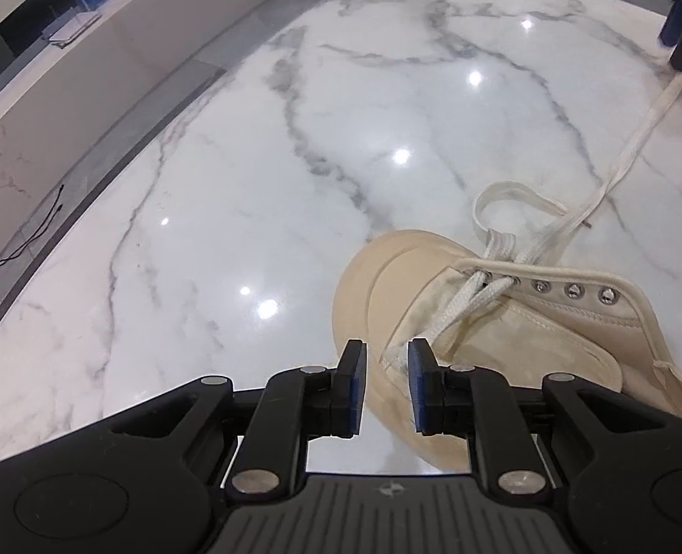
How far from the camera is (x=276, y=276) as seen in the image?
33.6 cm

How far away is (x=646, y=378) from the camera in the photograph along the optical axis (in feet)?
0.590

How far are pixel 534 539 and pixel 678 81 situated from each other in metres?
0.471

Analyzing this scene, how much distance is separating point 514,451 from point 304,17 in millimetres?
582

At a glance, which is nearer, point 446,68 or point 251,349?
point 251,349

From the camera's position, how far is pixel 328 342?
30.0 centimetres

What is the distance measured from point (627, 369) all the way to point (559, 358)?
0.036 metres

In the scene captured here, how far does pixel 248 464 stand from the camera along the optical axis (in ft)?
0.227

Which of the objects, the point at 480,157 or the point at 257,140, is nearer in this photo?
the point at 480,157

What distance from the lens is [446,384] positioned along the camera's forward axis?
11.6 centimetres

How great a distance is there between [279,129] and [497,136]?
0.662 ft

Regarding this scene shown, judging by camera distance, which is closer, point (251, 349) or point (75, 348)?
point (251, 349)

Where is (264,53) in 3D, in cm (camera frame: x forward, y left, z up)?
(49.3, 9.7, 26.5)

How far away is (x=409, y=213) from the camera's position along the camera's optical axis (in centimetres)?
33.2

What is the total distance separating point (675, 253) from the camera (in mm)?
258

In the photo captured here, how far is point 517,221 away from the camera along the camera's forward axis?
305mm

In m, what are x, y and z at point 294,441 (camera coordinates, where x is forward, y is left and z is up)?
(0.078, 0.009, -0.030)
